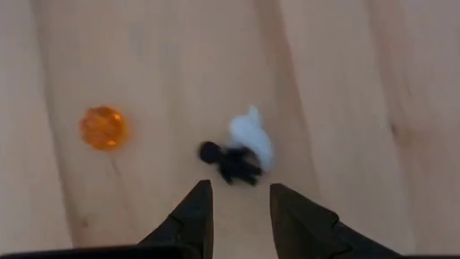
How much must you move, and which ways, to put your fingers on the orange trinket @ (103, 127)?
Left: 7.8 centimeters, up: 1.3 centimeters, forward: 5.1 centimeters.

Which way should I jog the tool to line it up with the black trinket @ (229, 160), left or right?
Left.

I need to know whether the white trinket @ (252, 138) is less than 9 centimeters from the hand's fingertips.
Yes.

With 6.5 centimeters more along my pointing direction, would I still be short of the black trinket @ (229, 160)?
No.

